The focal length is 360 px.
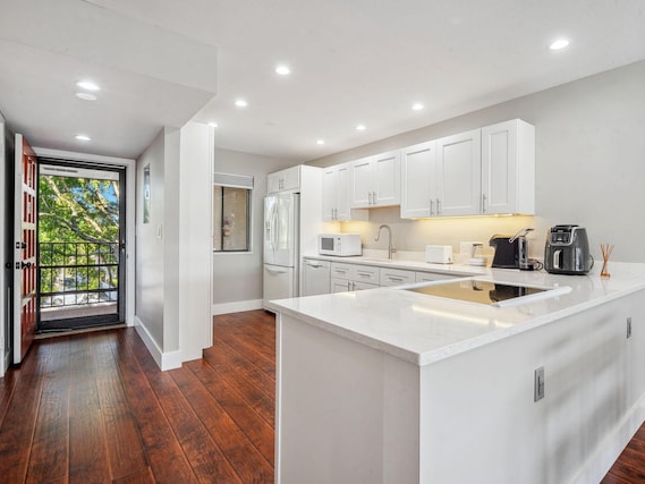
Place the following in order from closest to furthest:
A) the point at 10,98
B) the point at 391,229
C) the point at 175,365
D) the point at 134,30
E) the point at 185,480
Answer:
1. the point at 185,480
2. the point at 134,30
3. the point at 10,98
4. the point at 175,365
5. the point at 391,229

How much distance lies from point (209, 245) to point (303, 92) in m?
1.68

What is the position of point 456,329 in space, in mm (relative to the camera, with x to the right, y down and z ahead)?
(397, 259, 1047)

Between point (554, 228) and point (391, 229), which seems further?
point (391, 229)

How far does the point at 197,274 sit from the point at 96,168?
223 centimetres

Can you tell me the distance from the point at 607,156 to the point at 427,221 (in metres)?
1.72

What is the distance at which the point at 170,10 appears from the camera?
2.00 meters

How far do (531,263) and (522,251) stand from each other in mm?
124

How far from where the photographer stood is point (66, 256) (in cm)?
461

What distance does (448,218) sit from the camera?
3.71 metres

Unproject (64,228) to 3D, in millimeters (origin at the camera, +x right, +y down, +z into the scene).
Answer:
(-3188, -168, 4520)

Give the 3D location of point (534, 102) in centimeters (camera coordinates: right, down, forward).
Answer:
(182, -119, 301)

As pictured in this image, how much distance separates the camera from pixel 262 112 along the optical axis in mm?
3626

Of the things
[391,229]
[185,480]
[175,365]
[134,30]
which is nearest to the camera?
[185,480]

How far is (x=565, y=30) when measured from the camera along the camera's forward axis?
210 centimetres

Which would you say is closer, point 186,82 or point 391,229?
point 186,82

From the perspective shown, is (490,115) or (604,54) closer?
(604,54)

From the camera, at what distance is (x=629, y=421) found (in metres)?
2.07

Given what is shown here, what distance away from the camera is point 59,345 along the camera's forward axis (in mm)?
3854

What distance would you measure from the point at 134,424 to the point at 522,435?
2181 millimetres

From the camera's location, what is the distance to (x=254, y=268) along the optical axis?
5512mm

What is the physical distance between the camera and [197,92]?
2.36 meters

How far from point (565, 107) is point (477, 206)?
1.01 meters
